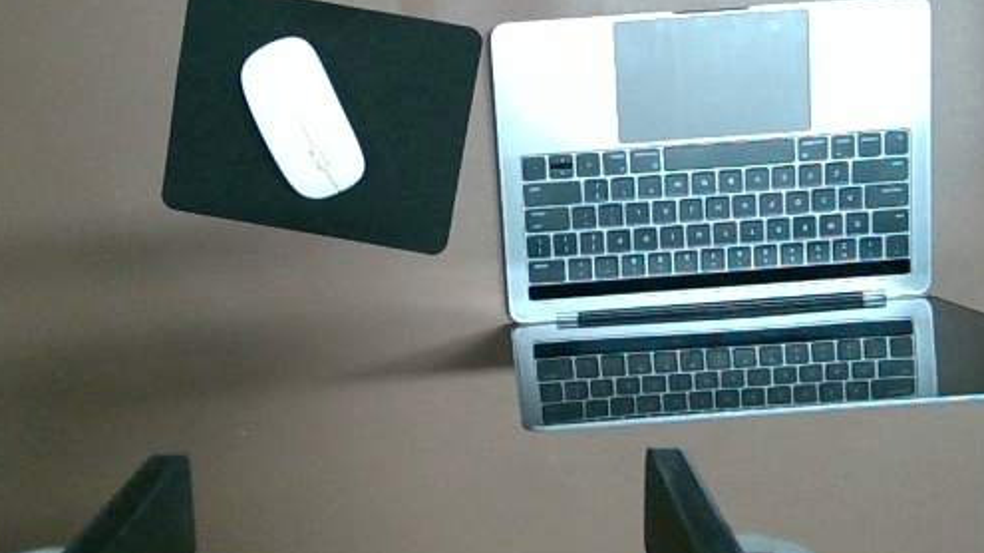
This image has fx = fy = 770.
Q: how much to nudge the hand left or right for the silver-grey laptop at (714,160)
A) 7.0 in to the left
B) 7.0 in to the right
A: B) 7.0 in to the right
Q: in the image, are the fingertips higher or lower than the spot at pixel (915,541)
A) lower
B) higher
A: B) higher
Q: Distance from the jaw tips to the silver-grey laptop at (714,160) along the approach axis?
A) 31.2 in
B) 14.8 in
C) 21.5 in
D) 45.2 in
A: B) 14.8 in
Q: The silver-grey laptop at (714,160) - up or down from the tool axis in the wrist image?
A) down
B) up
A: B) up
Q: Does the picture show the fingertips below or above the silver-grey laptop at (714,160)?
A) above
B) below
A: B) below
